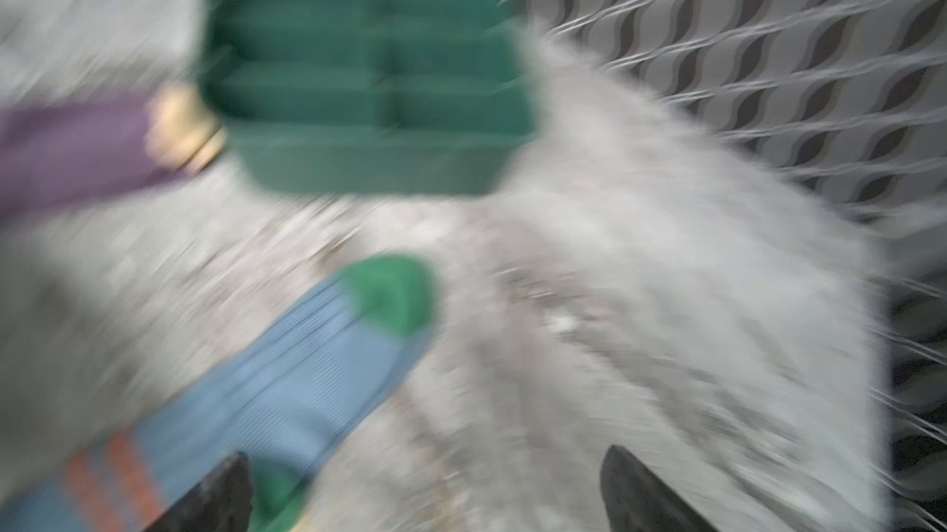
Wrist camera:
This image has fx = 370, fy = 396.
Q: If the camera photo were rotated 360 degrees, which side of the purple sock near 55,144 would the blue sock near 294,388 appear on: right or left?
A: right
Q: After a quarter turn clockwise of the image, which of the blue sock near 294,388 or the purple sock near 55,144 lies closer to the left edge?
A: the blue sock
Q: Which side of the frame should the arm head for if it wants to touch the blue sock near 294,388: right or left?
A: left
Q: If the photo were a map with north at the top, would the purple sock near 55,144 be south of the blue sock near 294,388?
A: no
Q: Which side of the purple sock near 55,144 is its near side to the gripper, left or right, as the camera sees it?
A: right
